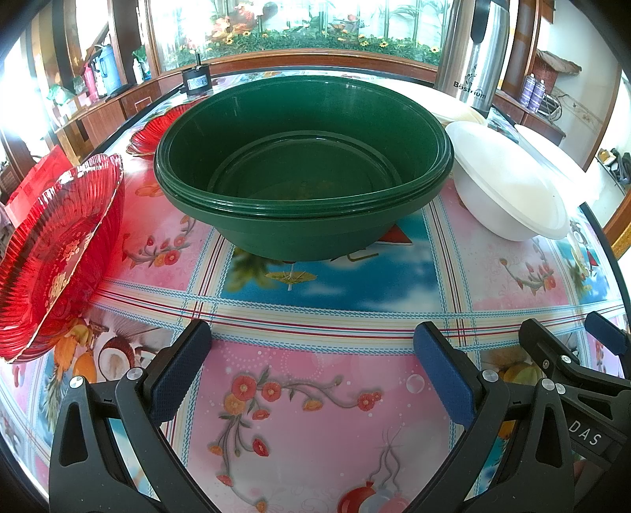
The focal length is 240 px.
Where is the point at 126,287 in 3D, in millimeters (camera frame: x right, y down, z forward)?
(-121, 19, 123)

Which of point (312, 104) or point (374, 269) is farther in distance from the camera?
point (312, 104)

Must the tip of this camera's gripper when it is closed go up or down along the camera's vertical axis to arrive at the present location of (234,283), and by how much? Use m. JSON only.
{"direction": "up", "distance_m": 0.022}

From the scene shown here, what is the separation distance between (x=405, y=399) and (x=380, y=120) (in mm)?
183

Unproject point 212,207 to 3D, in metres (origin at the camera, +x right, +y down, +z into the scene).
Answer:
(-0.033, -0.017, 0.073)

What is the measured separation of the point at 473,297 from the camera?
4.76 inches

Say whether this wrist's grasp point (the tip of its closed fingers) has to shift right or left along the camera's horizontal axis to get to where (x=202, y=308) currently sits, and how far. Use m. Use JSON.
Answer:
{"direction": "left", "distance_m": 0.058}

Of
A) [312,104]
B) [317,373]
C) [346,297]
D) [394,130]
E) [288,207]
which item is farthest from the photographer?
[312,104]

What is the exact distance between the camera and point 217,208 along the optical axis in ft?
0.238

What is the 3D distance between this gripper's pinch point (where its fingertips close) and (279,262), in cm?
3.8

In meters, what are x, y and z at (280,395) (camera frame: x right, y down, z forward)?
(-0.014, 0.060, 0.094)

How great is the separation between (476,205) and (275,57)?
1.154 m

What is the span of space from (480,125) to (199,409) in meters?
0.287

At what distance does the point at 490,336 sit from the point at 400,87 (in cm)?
29.0

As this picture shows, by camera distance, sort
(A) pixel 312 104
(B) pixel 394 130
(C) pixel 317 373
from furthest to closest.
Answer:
1. (A) pixel 312 104
2. (B) pixel 394 130
3. (C) pixel 317 373

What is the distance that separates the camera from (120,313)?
4.44 inches

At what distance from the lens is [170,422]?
8.2cm

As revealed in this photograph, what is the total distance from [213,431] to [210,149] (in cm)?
17.5

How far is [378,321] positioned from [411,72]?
4.055 ft

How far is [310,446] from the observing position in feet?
0.265

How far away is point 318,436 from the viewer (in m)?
0.083

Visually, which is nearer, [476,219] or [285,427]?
[285,427]

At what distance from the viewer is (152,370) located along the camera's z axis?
0.065 m

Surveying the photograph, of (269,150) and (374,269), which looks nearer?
(374,269)

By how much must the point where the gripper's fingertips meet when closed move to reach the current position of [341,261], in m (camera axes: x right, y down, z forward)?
(0.016, -0.033, 0.005)

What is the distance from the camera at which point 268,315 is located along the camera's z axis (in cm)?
11.7

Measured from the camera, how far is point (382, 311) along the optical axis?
0.118 metres
